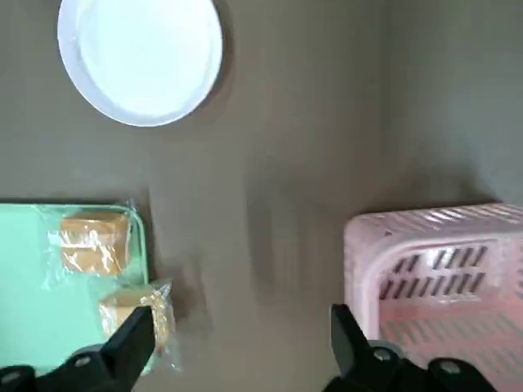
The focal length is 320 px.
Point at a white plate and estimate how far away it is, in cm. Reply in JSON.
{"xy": [140, 57], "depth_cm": 37.6}
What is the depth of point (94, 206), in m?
0.417
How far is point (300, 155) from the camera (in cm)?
40.5
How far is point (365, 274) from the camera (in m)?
0.278
